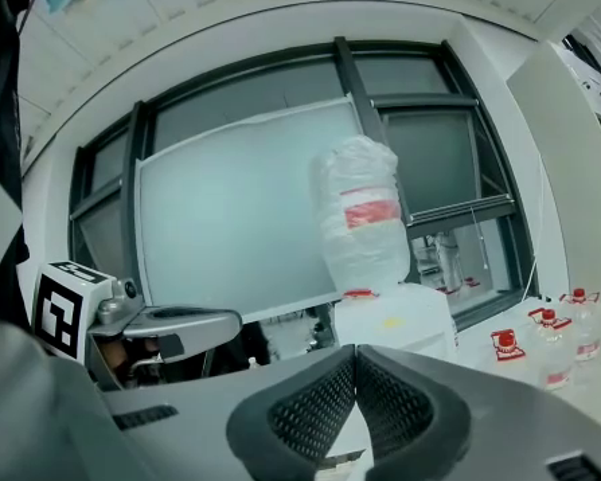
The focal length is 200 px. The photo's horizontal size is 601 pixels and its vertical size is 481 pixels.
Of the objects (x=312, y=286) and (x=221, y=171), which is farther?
(x=221, y=171)

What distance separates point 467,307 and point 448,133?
131.6 centimetres

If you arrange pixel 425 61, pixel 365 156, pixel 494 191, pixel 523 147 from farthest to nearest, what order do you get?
pixel 425 61, pixel 494 191, pixel 523 147, pixel 365 156

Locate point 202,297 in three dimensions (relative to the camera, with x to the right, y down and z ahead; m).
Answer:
(-0.644, 0.361, 1.302)

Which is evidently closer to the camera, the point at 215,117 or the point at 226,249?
the point at 226,249

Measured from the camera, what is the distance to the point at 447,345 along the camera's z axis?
1.407 ft

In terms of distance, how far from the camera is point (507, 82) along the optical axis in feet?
2.244

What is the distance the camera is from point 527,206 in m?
0.805

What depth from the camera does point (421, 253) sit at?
125.6cm

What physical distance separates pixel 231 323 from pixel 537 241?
1684 millimetres

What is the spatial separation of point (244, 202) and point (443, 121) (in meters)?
1.528

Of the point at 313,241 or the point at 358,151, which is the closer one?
the point at 358,151

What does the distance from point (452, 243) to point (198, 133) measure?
220.3cm

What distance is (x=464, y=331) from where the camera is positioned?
89.7cm

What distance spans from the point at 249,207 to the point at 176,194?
581 millimetres

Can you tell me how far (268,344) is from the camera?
1.234 metres

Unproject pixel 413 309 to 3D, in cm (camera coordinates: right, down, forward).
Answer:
(28.3, 18.3, 45.3)

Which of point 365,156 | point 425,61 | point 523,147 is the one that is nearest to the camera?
point 365,156

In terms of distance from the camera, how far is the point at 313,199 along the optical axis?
63.1 centimetres

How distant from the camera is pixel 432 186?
1.154 m

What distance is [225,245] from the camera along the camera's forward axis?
1.289 meters

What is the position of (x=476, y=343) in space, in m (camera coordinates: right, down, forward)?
(0.890, 0.563, 0.740)

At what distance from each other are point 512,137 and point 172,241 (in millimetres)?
2422
